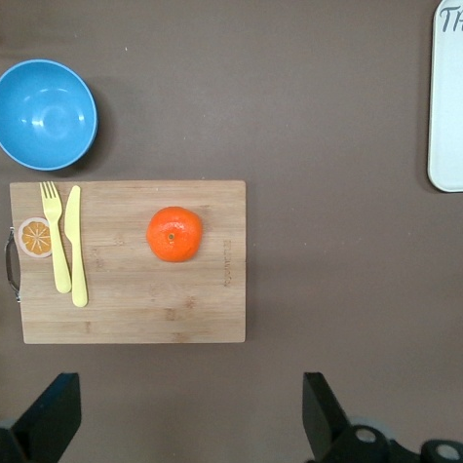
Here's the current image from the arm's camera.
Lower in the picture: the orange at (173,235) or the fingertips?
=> the fingertips
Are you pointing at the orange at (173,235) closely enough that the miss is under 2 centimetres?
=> no
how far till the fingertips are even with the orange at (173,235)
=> 32.2 centimetres
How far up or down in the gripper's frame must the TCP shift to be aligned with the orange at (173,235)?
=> up 3.8 centimetres
